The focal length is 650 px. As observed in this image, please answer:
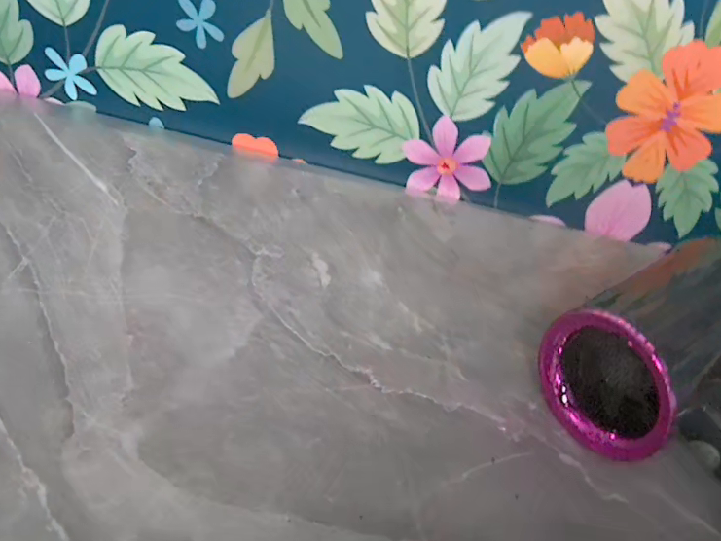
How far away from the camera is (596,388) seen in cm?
33.4

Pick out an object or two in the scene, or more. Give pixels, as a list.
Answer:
- magenta ring (668,373)

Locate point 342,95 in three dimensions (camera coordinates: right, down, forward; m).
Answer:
(-0.011, -0.097, 0.433)

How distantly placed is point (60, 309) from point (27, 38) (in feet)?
0.62

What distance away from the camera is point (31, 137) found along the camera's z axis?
42.5 cm

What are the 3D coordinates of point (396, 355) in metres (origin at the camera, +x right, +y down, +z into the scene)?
(0.019, 0.046, 0.355)

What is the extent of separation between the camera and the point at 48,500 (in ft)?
0.91

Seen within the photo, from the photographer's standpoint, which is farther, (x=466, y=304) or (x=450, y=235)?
(x=450, y=235)

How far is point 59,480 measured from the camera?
0.927 ft

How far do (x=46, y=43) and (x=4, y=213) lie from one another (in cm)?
11.9

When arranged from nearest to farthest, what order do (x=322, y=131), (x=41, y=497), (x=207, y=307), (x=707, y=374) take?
(x=41, y=497) → (x=707, y=374) → (x=207, y=307) → (x=322, y=131)

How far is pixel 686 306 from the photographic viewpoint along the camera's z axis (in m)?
0.30

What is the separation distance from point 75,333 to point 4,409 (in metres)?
0.05

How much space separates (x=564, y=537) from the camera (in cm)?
29.5

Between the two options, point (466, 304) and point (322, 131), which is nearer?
point (466, 304)

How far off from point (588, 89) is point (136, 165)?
0.27 metres

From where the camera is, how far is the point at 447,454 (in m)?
0.32

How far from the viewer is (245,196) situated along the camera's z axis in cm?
41.5
